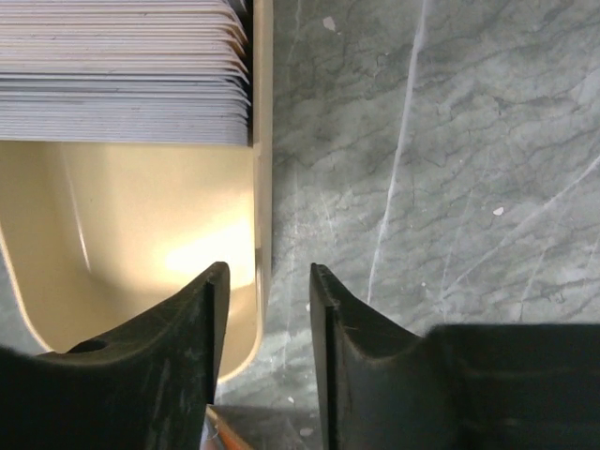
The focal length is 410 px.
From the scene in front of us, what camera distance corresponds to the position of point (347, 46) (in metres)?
0.157

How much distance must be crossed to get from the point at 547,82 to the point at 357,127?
74 millimetres

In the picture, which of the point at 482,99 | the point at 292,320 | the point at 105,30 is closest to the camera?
the point at 105,30

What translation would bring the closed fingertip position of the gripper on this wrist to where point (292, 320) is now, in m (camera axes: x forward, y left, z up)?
(0.066, -0.007, -0.032)

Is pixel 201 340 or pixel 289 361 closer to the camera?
pixel 201 340

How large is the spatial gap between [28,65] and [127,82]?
0.094 feet

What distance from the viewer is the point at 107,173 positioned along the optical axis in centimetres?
18.3

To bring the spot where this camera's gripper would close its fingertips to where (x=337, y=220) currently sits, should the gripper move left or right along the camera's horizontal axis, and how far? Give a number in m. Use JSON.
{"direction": "right", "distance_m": 0.029}

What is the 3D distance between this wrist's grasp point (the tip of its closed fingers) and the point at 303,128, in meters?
0.064

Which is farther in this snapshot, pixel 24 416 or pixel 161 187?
pixel 161 187

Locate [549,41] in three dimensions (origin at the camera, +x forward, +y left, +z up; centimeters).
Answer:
(15.4, -9.3, 6.8)

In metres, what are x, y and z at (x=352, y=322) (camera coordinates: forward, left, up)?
(0.089, -0.011, -0.021)

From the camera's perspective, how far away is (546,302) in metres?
0.204

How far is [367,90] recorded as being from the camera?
0.537ft

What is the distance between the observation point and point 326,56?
6.25 inches

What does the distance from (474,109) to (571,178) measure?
5.4cm

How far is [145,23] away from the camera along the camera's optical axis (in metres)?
0.103

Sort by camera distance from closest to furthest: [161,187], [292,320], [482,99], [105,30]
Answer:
[105,30], [482,99], [161,187], [292,320]

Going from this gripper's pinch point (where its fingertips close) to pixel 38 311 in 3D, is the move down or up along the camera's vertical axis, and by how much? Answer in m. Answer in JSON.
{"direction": "down", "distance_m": 0.020}

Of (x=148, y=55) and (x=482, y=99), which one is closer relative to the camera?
(x=148, y=55)

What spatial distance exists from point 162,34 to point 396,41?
91mm

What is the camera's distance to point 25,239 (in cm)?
16.2

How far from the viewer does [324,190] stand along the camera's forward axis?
18.3 centimetres

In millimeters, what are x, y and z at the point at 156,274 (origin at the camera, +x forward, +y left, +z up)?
(206, 74, -25)

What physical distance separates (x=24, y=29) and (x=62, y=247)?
11.0 cm

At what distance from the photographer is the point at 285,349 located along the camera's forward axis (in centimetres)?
22.4

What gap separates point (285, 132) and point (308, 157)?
0.015 metres
